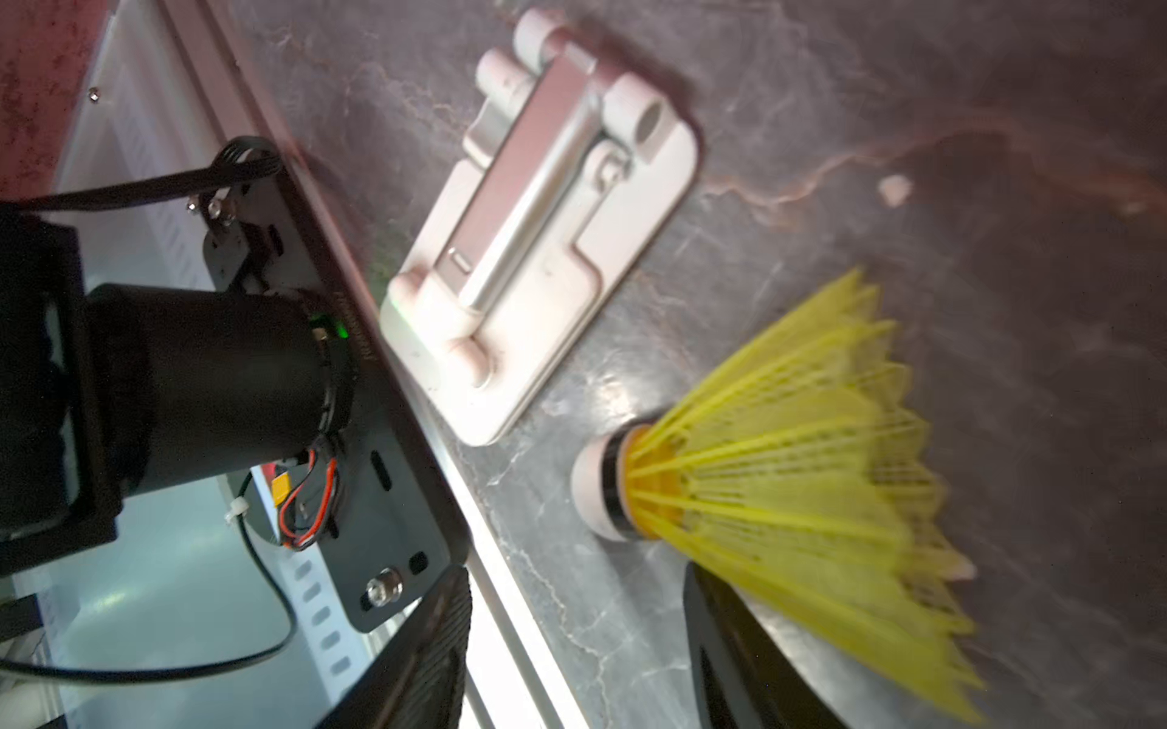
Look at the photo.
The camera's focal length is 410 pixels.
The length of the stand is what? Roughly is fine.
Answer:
11 cm
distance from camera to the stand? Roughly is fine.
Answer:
12 cm
